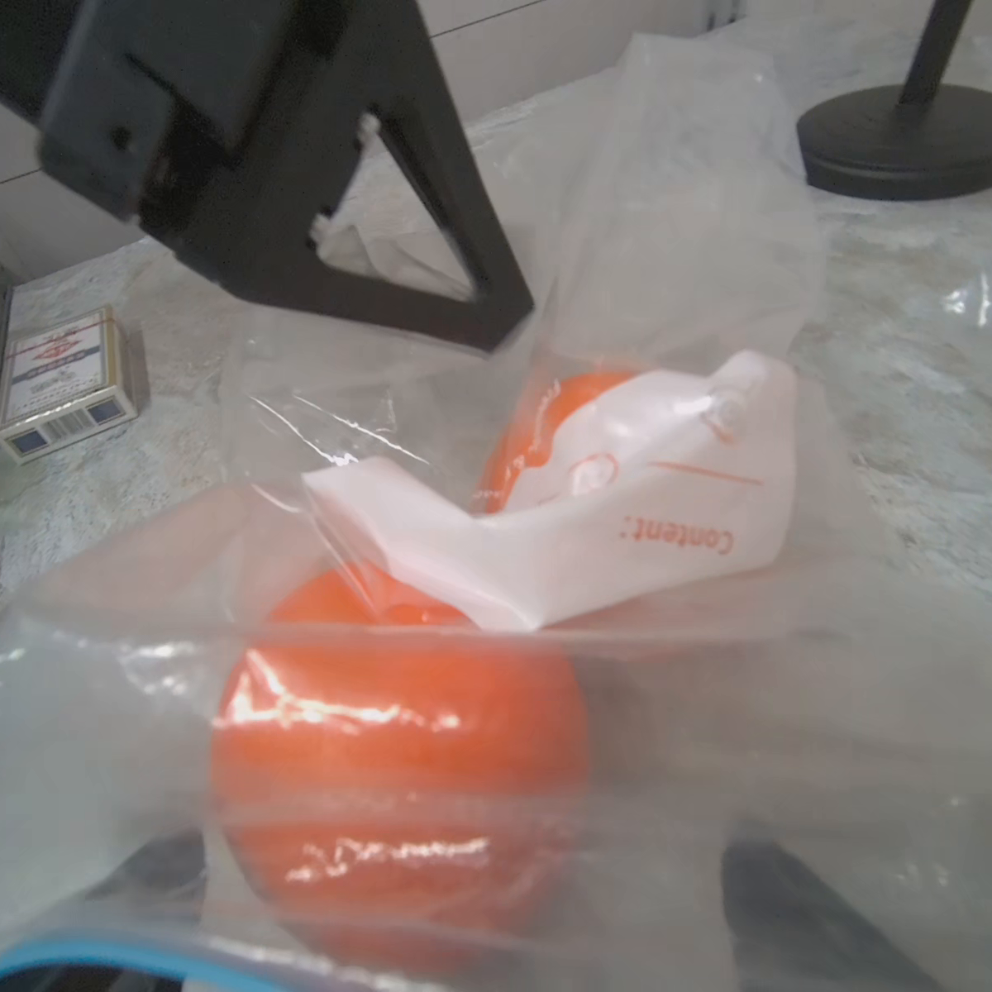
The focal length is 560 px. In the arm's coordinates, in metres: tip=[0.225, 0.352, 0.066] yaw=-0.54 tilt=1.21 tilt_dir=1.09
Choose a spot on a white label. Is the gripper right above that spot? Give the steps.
White label: at (60, 360)
Spot straight below the gripper: (502, 902)
Offset right in the picture ≈ -0.233 m
Offset up in the picture ≈ 0.237 m
Picture right, in the arm's axes = (cos(yaw), sin(yaw)) = (cos(-0.54), sin(-0.54)) = (0.858, -0.514)
Picture up, in the arm's axes = (-sin(yaw), cos(yaw)) = (0.514, 0.858)
Move = offset right × picture right + offset up × picture up = -0.233 × (0.858, -0.514) + 0.237 × (0.514, 0.858) = (-0.078, 0.323) m
Goal = tip + move = (0.225, 0.352) + (-0.078, 0.323) = (0.147, 0.675) m
Distance to move = √((-0.078)² + 0.323²) = 0.332 m
Lined up (within 0.02 m)? 0.332 ≥ 0.02, so no
